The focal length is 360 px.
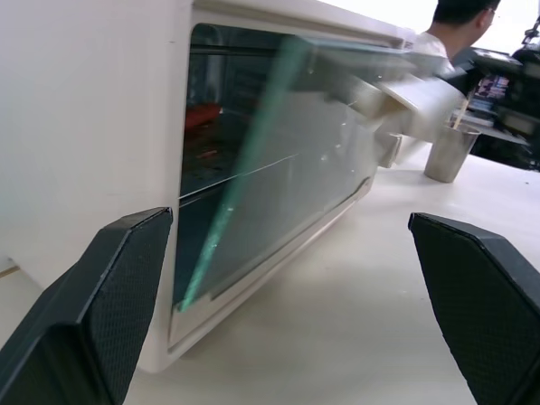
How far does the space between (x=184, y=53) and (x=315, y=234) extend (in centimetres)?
20.6

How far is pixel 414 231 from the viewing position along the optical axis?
0.101 metres

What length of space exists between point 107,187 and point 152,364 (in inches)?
3.34

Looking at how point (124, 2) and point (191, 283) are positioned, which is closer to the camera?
point (124, 2)

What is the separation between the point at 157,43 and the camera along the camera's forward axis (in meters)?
0.103

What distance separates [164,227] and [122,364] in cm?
3.7

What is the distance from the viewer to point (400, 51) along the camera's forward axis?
0.738 ft

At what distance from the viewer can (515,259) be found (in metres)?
0.071

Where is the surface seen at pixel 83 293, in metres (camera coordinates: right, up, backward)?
(-0.032, -0.015, -0.060)

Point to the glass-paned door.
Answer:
[284,180]

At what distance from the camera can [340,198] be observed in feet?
1.006

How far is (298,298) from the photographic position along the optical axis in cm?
25.4

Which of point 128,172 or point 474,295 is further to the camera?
point 128,172

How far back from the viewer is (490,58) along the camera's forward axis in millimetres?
228

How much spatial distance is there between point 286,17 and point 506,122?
16.8 cm

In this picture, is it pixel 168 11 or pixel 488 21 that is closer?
pixel 168 11

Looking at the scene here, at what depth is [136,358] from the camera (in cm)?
7.5

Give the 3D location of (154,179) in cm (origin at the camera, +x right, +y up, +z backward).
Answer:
(-3.8, 0.8, -11.5)
